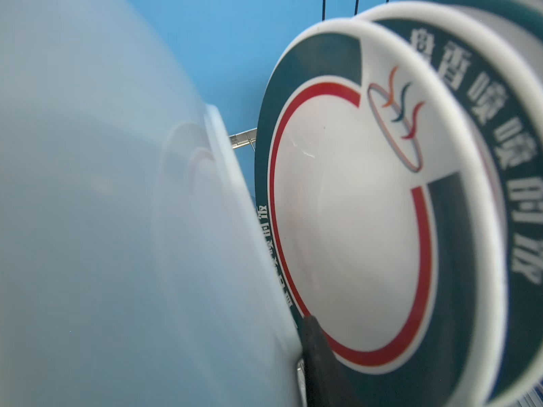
depth order pixel (403,27) vs pixel (239,105) - farther: Pixel (239,105).
pixel (387,216) depth estimate: 3.8 inches.
estimated depth of pixel (523,116): 2.3 inches.
sensor-to-pixel (506,354) distance: 2.7 inches.
pixel (404,79) z-depth: 2.7 inches.
Euclidean pixel (404,79)–pixel (239,105): 11.0 inches.
pixel (440,312) camera range: 3.0 inches.
